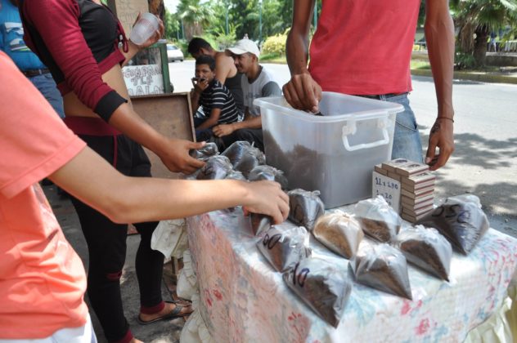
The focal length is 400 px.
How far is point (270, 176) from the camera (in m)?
1.40
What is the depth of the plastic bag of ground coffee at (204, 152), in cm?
175.5
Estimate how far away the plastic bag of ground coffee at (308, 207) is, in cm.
119.2
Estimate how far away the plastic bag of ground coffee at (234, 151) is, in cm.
176.2
